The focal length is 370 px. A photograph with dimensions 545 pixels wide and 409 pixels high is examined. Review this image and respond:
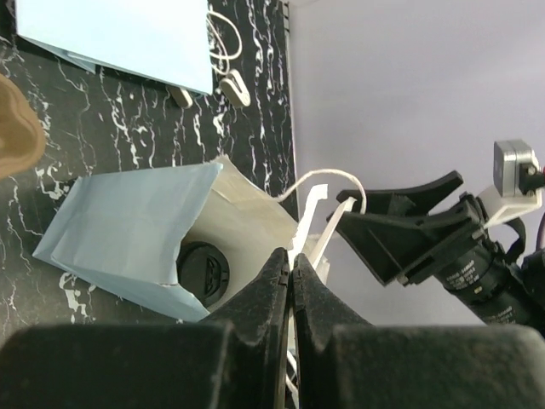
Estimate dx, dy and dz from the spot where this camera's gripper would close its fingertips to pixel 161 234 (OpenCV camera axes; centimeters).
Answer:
(-10.1, 0.7, 17.1)

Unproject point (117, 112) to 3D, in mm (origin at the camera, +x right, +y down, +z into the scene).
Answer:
(-217, -129, 529)

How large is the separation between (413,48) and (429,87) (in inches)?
3.42

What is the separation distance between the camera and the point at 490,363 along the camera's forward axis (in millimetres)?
29

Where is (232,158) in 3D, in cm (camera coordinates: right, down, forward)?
(-7.4, -8.8, 71.2)

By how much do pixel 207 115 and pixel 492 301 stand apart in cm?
52.5

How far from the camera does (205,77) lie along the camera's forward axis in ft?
1.966

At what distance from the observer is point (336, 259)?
0.894 meters

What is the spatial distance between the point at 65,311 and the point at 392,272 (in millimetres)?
402

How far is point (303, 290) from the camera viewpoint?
0.307ft

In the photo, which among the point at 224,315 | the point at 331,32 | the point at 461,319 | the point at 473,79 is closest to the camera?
the point at 224,315

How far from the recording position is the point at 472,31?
668 millimetres

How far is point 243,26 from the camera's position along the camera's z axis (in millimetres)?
738

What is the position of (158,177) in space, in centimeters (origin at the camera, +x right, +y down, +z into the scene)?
(-11.0, -2.6, 36.6)

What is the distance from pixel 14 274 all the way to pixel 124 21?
0.343 metres

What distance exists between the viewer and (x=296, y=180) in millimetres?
931

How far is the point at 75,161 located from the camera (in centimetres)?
48.4

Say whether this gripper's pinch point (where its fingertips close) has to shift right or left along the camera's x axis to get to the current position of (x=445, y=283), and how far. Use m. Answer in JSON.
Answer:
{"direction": "right", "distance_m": 0.154}

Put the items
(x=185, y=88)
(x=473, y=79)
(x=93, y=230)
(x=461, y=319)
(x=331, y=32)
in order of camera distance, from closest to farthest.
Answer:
(x=93, y=230), (x=185, y=88), (x=473, y=79), (x=461, y=319), (x=331, y=32)

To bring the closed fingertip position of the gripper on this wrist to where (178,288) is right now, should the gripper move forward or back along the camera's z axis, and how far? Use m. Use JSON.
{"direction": "forward", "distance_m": 0.140}

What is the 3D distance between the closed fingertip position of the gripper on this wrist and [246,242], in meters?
0.340

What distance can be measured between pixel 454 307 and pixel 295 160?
0.495 m

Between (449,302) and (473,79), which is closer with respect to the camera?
(473,79)

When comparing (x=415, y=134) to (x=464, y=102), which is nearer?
(x=464, y=102)

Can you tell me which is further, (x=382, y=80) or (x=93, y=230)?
(x=382, y=80)

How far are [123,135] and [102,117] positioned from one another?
0.121 ft

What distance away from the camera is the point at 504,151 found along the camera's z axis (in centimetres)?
29.4
